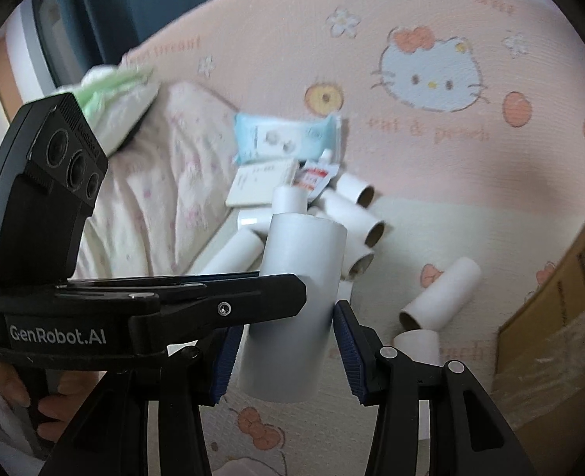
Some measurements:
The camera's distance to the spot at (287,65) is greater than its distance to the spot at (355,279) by eight centimetres.
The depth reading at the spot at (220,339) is eight centimetres.
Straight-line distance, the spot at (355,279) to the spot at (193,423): twenty-five centimetres.
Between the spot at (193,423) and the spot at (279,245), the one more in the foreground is the spot at (193,423).
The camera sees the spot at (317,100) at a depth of thirty-seven centimetres.
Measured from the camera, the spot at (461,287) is twenty centimetres away.
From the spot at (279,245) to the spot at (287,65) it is forty centimetres.
